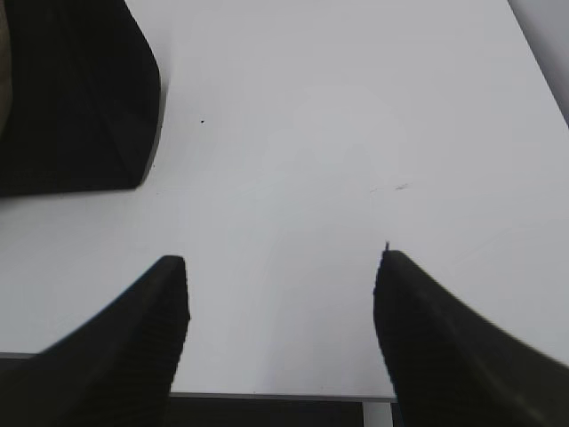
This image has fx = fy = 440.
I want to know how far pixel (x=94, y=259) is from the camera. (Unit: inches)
Approx. 14.7 in
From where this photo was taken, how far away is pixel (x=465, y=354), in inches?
Approx. 2.9 in
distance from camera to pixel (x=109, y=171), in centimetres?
Approx. 39.4 cm
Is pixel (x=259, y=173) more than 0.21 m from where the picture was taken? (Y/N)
Y
